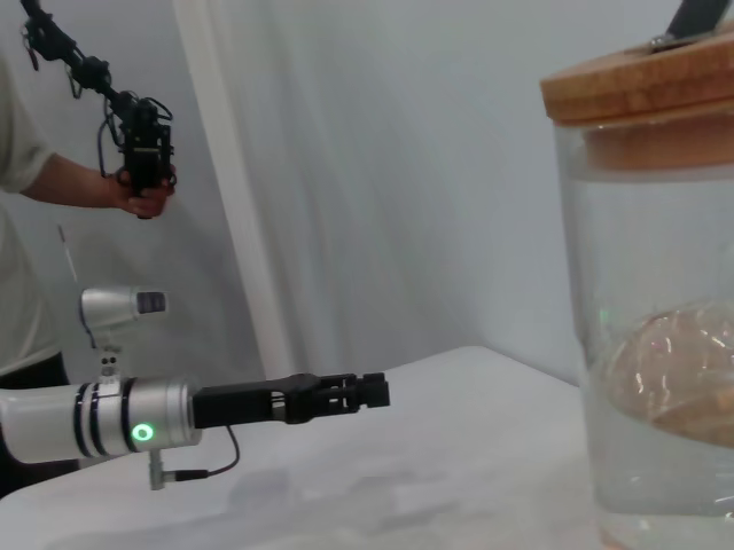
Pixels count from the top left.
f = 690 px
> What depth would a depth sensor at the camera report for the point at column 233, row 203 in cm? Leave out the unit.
190
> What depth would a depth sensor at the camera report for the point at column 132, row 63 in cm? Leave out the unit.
179
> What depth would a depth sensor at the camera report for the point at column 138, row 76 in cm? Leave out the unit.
180
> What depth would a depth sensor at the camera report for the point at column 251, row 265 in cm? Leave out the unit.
193
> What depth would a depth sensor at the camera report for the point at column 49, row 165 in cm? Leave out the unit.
124
